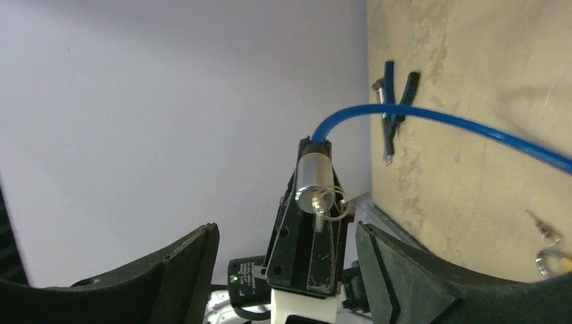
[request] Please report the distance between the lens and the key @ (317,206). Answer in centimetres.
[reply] around 18.9 centimeters
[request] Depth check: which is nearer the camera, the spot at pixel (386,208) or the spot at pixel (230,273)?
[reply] the spot at pixel (230,273)
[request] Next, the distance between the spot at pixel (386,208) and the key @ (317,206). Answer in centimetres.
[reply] around 54.0 centimeters
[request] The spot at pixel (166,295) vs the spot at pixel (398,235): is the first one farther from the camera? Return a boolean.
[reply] false
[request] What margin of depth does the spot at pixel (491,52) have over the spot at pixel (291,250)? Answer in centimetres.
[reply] around 8.9 centimeters
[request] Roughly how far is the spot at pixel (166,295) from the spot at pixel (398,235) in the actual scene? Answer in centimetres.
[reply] around 62.0 centimeters
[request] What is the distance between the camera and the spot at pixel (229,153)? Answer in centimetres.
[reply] around 74.2 centimeters
